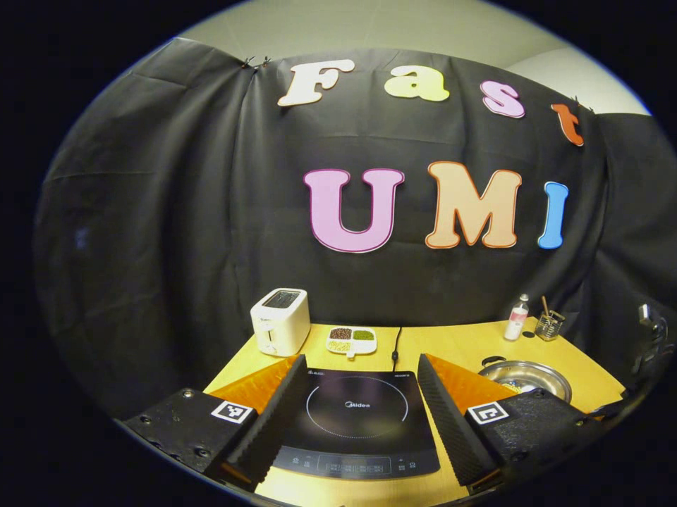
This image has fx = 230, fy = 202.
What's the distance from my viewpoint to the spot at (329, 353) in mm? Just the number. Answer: 571
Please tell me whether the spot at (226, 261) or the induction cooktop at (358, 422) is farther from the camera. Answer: spot at (226, 261)
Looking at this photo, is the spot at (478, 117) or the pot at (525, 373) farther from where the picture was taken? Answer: spot at (478, 117)
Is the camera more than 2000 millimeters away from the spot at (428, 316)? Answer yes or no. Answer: no
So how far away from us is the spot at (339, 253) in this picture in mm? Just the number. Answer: 700
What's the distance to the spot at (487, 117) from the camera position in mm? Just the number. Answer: 499
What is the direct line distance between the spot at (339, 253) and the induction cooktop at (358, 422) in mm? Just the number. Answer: 535
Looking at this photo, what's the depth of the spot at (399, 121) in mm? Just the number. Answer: 567
